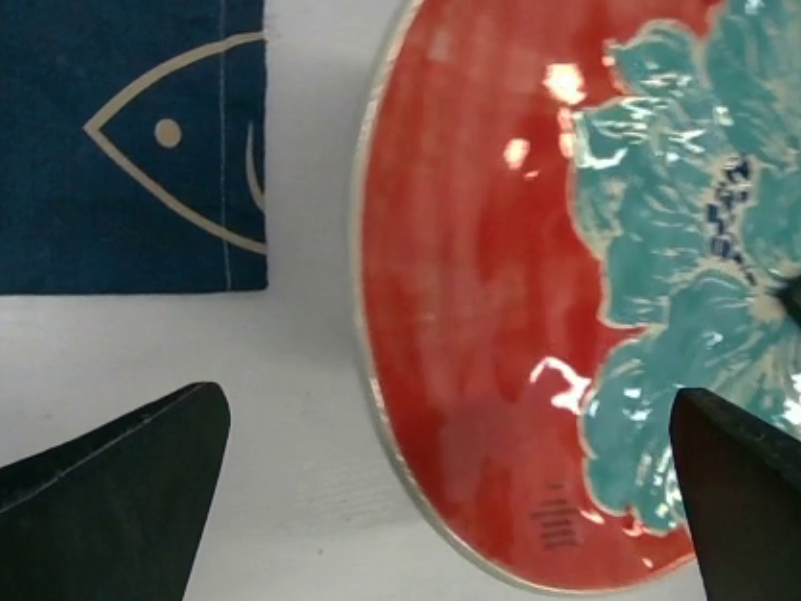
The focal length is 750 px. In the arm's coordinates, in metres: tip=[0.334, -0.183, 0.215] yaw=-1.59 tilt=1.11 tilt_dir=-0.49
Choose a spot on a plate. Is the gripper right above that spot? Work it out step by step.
Plate: pixel (523, 227)
Spot straight below the gripper: (422, 398)
Gap right in the picture ≈ 0.031 m
Gap up in the picture ≈ 0.040 m
Picture right, in the arm's axes = (cos(yaw), sin(yaw)) = (cos(-1.59), sin(-1.59)) = (-0.019, -1.000)
Picture up, in the arm's axes = (-sin(yaw), cos(yaw)) = (1.000, -0.019)
Move = gap right · picture right + gap up · picture up = 0.031 · (-0.019, -1.000) + 0.040 · (1.000, -0.019) = (0.039, -0.032) m
Target = tip + move = (0.334, -0.183) + (0.039, -0.032) = (0.373, -0.215) m
Distance to move = √(0.039² + (-0.032)²) = 0.050 m
Lined up (within 0.02 m)? 0.050 ≥ 0.02, so no
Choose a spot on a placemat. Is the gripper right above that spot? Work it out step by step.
Placemat: pixel (45, 56)
Spot straight below the gripper: (422, 398)
Gap right in the picture ≈ -0.033 m
Gap up in the picture ≈ 0.116 m
Picture right, in the arm's axes = (cos(yaw), sin(yaw)) = (cos(-1.59), sin(-1.59)) = (-0.019, -1.000)
Picture up, in the arm's axes = (-sin(yaw), cos(yaw)) = (1.000, -0.019)
Move = gap right · picture right + gap up · picture up = -0.033 · (-0.019, -1.000) + 0.116 · (1.000, -0.019) = (0.117, 0.031) m
Target = tip + move = (0.334, -0.183) + (0.117, 0.031) = (0.451, -0.152) m
Distance to move = √(0.117² + 0.031²) = 0.121 m
Lined up (within 0.02 m)? 0.121 ≥ 0.02, so no
